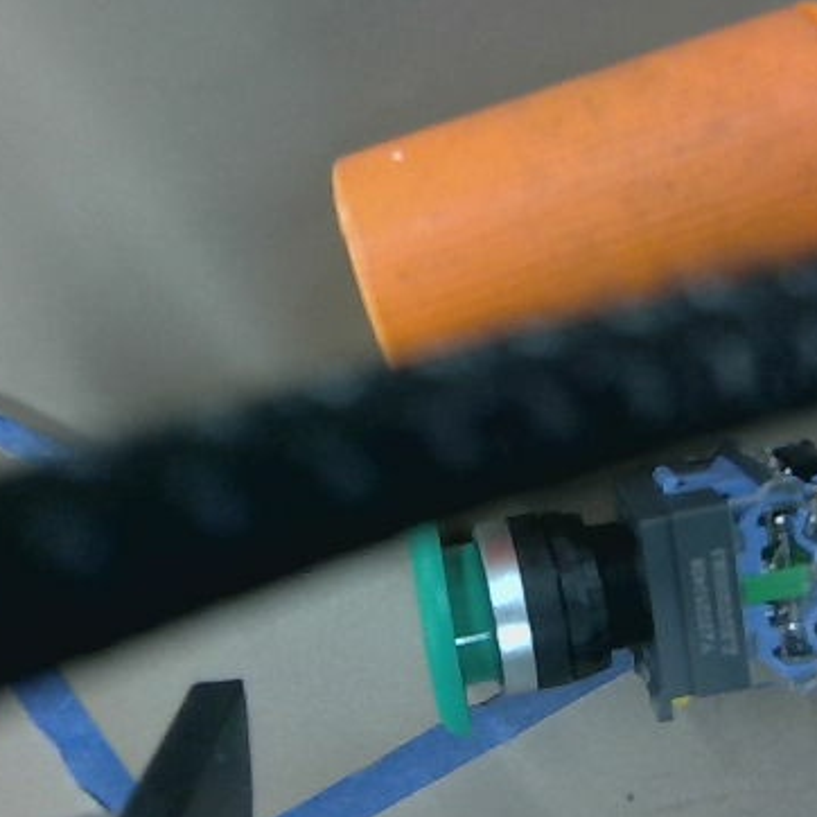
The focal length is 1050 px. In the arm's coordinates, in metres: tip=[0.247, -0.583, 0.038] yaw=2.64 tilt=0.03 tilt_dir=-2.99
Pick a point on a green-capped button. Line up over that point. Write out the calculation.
Green-capped button: pixel (653, 603)
Where the gripper would land: (553, 671)
Gap right in the image ≈ 0.017 m
Gap up in the image ≈ 0.010 m
Image right, in the arm's axes = (cos(yaw), sin(yaw)) = (cos(2.64), sin(2.64)) = (-0.877, 0.481)
Image up, in the arm's axes = (-sin(yaw), cos(yaw)) = (-0.481, -0.877)
Move = gap right × image right + gap up × image up = 0.017 × (-0.877, 0.481) + 0.010 × (-0.481, -0.877) = (-0.020, -0.001) m
New position = tip + move = (0.247, -0.583) + (-0.020, -0.001) = (0.227, -0.584) m
Length of the move = √((-0.020)² + (-0.001)²) = 0.02002 m
Already lined up (within 0.02 m)? 0.02002 ≥ 0.02, so no
